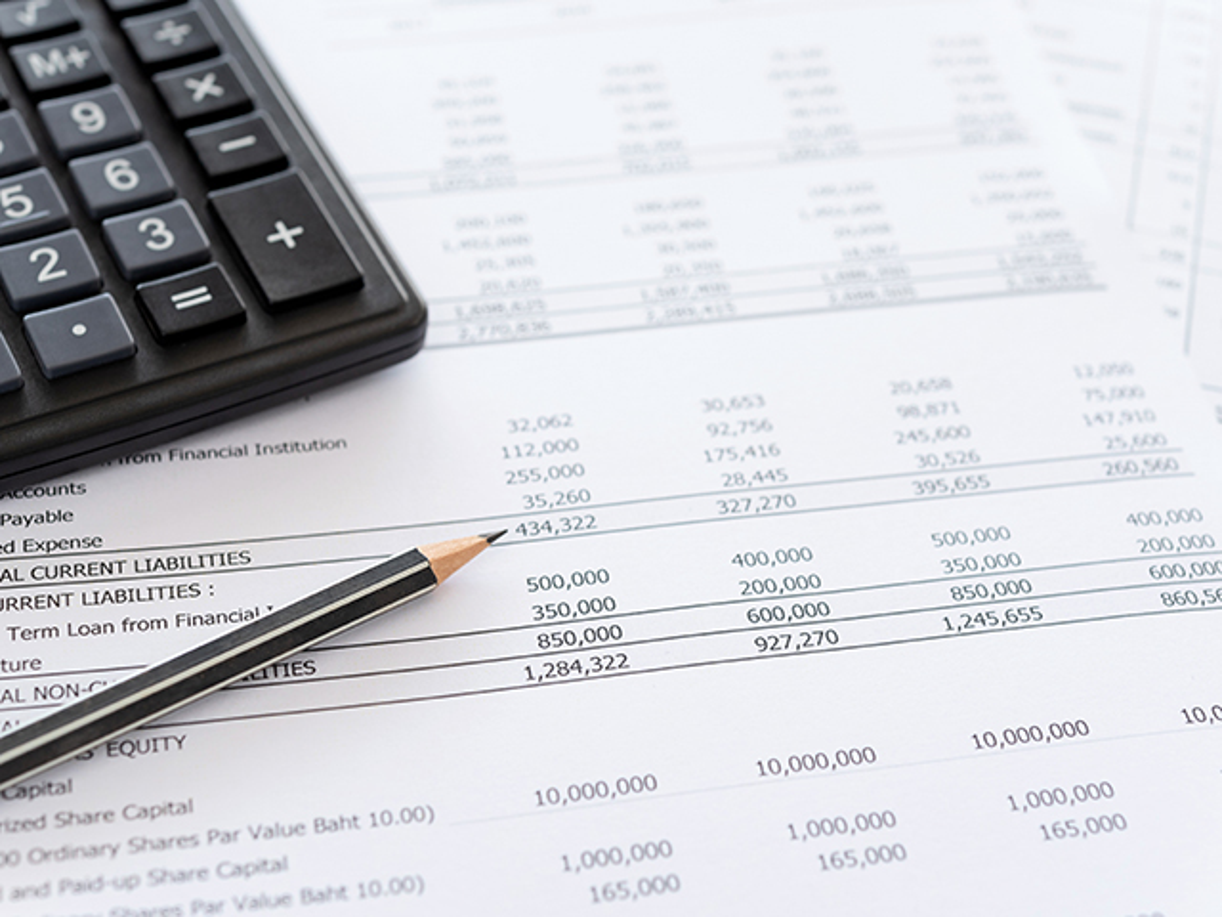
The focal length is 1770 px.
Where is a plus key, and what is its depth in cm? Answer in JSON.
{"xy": [285, 239], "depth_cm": 27.2}
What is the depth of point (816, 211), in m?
0.311
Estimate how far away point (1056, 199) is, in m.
0.317
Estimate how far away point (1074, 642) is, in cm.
26.0
